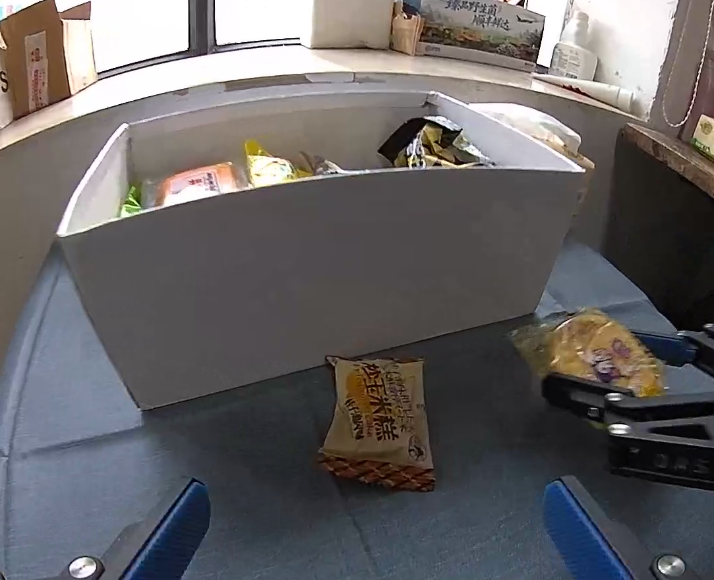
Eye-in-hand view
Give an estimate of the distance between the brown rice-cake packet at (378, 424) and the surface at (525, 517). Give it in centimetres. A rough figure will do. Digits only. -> 9
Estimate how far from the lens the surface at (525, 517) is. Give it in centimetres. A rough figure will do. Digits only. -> 17
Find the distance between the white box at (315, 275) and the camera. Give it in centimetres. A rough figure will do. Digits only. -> 20
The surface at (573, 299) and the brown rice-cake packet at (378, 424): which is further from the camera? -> surface at (573, 299)
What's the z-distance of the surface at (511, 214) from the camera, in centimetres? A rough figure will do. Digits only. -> 22
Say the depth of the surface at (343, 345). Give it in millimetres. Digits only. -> 235
